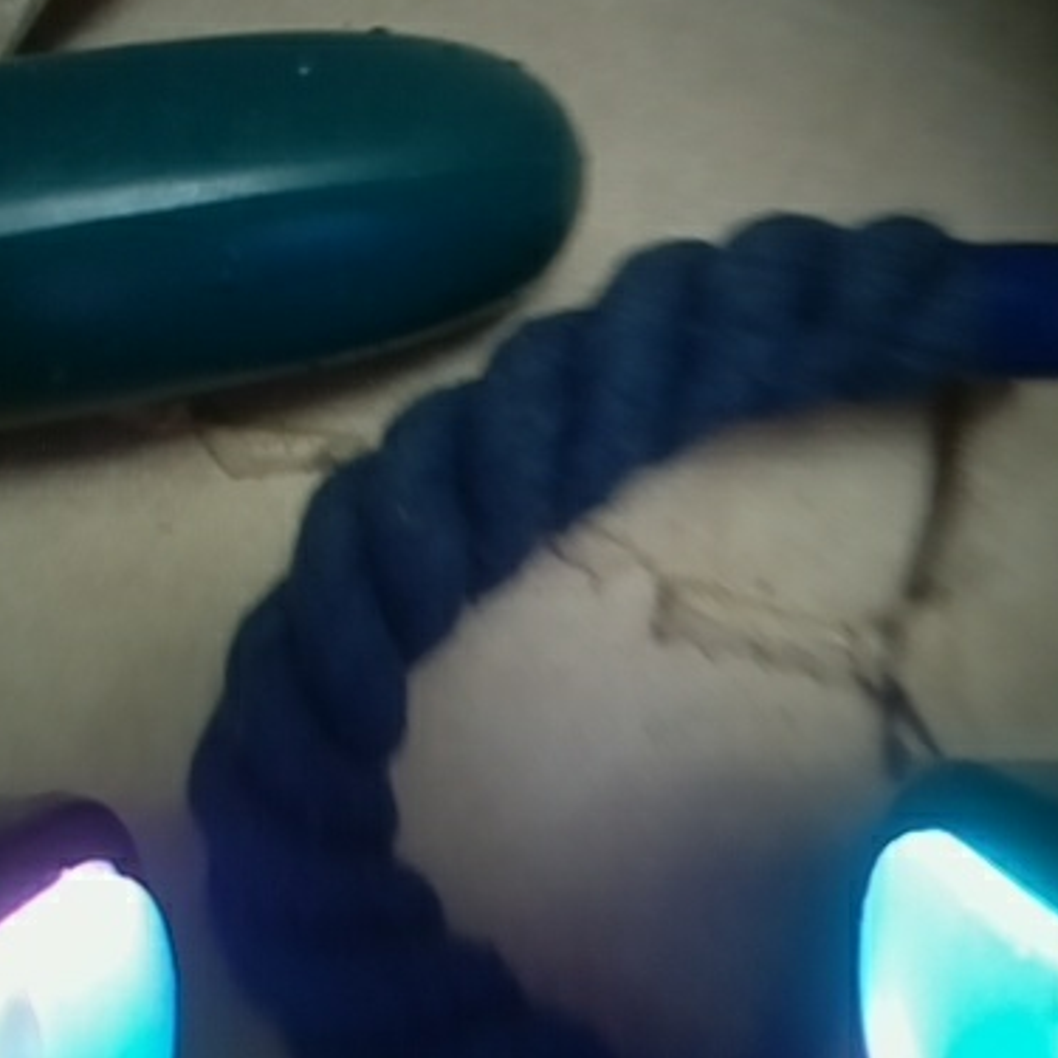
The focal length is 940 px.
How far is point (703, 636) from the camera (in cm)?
9.0
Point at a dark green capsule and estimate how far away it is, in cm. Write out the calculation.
Location: (117, 224)
Opposite edges: (85, 51), (143, 396)
Size in pixels = √((143 − 85)² + (396 − 51)²) = 350 px
Real size ≈ 2.5 cm
Distance = focal length × real size ÷ size in pixels = 940 × 2.5 ÷ 350 = 6.7 cm
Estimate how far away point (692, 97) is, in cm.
9.0
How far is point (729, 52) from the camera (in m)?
0.090
